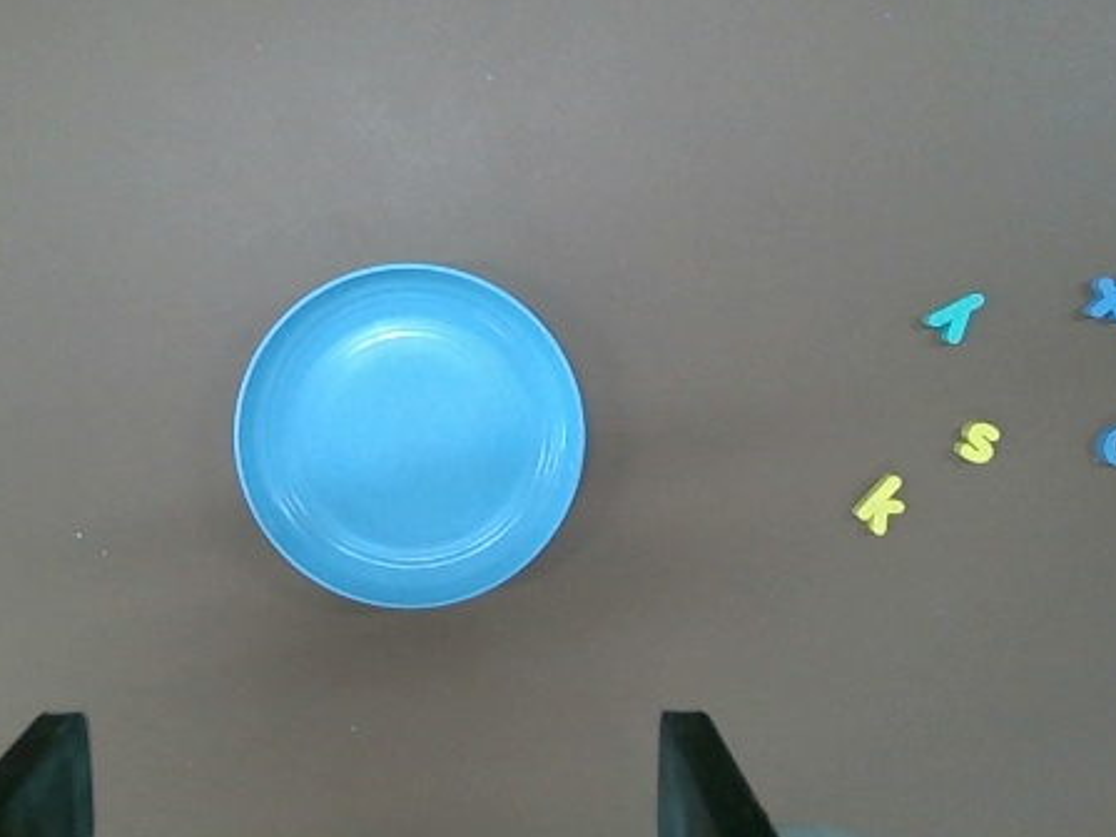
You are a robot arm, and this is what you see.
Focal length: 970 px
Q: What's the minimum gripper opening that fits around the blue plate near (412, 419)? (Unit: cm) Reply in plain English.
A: The real-world width of the blue plate near (412, 419) is close to 19.7 centimeters.
